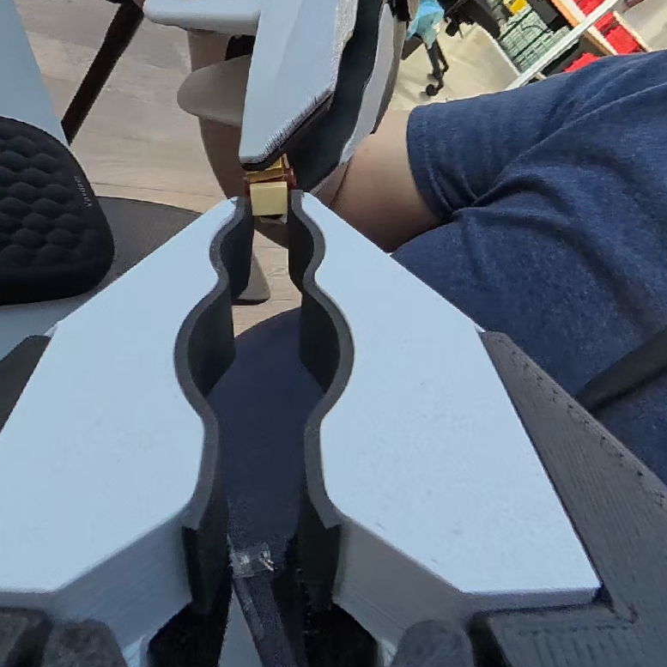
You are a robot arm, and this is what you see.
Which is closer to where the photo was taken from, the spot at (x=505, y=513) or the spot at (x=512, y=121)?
the spot at (x=505, y=513)
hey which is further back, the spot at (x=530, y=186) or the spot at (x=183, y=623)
the spot at (x=530, y=186)
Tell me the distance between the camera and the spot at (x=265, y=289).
69 cm
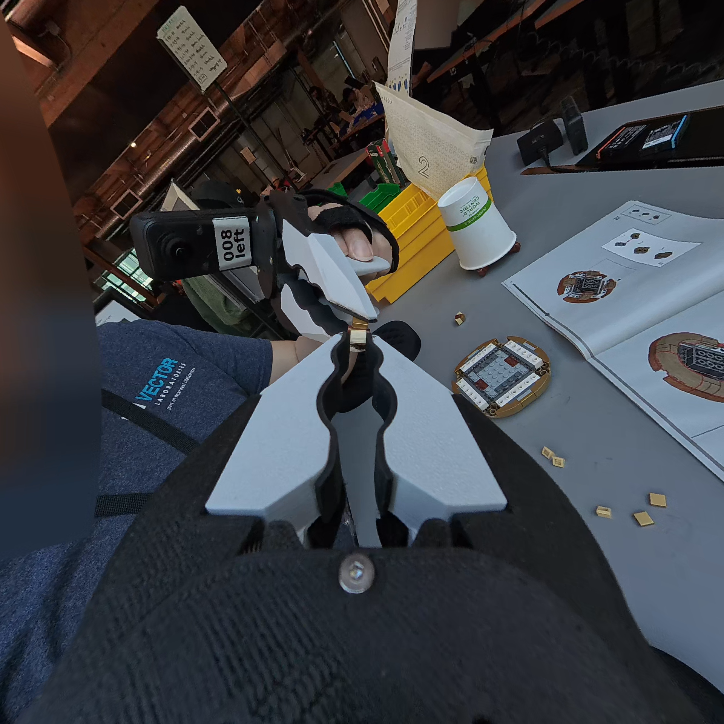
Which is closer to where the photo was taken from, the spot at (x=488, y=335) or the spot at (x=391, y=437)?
the spot at (x=391, y=437)
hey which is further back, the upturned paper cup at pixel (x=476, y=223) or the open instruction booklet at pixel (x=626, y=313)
the upturned paper cup
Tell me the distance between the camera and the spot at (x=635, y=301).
29 cm
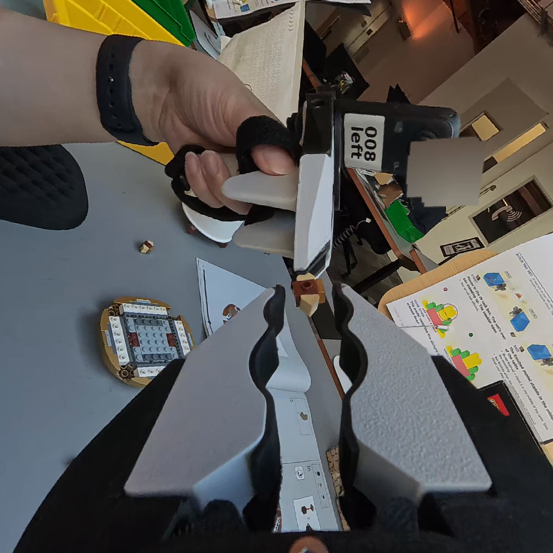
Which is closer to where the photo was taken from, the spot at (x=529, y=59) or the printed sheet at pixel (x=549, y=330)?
the printed sheet at pixel (x=549, y=330)
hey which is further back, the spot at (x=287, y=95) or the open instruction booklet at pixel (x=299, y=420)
the spot at (x=287, y=95)
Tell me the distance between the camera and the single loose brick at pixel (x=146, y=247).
45 cm
